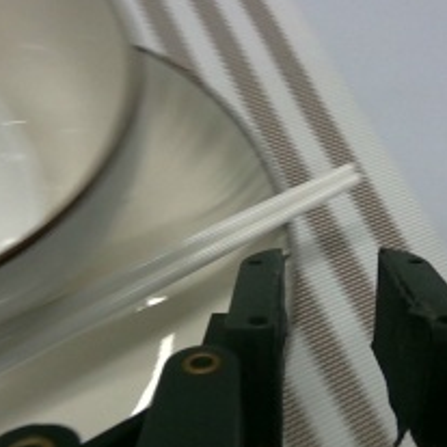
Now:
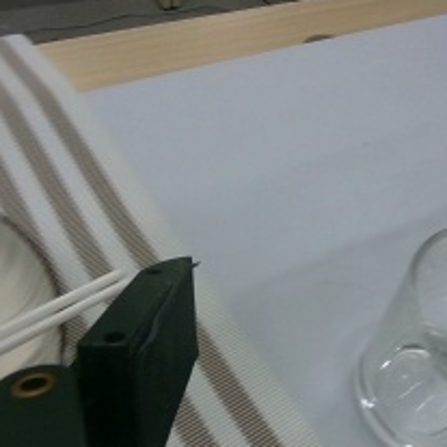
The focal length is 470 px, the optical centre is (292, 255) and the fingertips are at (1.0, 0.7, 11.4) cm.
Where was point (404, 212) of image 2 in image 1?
out of view
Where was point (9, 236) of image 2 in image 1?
[211, 116]
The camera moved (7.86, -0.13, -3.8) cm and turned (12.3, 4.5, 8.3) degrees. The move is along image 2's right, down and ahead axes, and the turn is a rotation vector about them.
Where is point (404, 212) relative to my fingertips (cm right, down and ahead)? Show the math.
In image 1: out of view, so can't triangulate
Depth: about 29.5 cm
Right of the camera = (x - centre x) * depth / focal length = (404 - 292) * 29.5 / 470 = 7.0 cm
Down from the camera = (y - centre y) * depth / focal length = (212 - 255) * 29.5 / 470 = -2.7 cm
From the fingertips = (right, down, depth) - fingertips = (7.0, -2.7, 29.5) - (1.0, 0.7, 11.4) = (6.0, -3.4, 18.1) cm
Would the fingertips close on that exact spot? no
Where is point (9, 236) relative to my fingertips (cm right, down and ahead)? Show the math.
In image 1: (211, 116)
Lens distortion: small
Without the rotation = (211, 116) rotated by (-12.3, -4.5, -8.3) degrees = (164, 234)
Disparity in x = 164 - 9 = 155 px
Pixels from centre = 164 - 292 = -128 px
Depth = (focal length * move right - pixels from centre * move ahead) / disparity = (470 * 7.86 - (-128) * (-3.8)) / 155 = (3694.2 - 486.4) / 155 = 3207.8 / 155 = 20.7 cm
Right of the camera = (x - centre x) * depth / focal length = (9 - 292) * 20.7 / 470 = -12.5 cm
Down from the camera = (y - centre y) * depth / focal length = (236 - 255) * 20.7 / 470 = -0.8 cm
From the fingertips = (right, down, depth) - fingertips = (-12.5, -0.8, 20.7) - (1.0, 0.7, 11.4) = (-13.5, -1.5, 9.3) cm
Would the fingertips close on that exact spot? no
